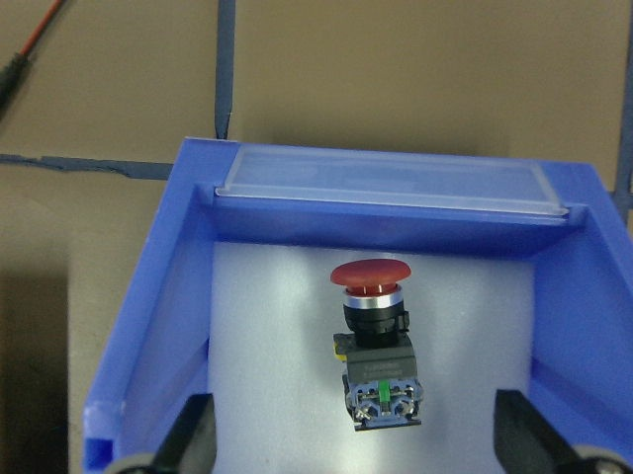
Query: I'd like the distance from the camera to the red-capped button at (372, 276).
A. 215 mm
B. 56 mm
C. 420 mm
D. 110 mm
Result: A.
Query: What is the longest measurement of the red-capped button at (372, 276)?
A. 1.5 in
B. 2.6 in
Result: A.
